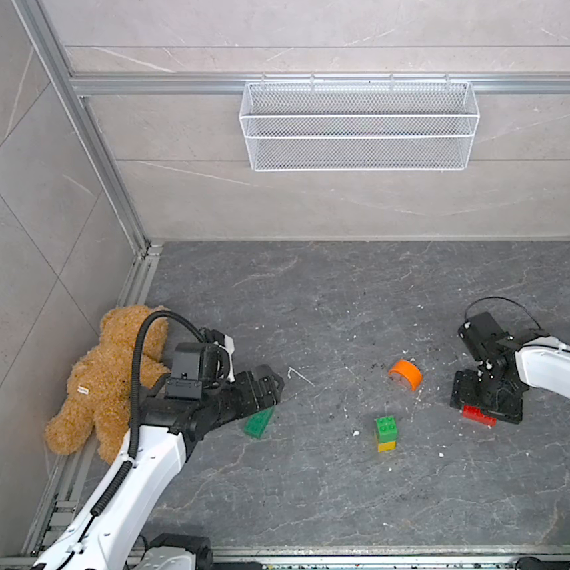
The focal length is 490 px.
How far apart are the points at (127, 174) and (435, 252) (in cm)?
75.4
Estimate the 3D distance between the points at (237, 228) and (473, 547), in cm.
87.6
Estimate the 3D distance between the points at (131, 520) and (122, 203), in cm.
85.6
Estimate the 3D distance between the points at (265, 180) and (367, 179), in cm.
23.7
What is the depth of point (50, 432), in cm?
89.1
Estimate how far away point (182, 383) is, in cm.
64.8
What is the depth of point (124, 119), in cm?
101.1
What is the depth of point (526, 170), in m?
1.111
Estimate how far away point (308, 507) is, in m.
0.835
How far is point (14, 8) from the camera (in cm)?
81.1
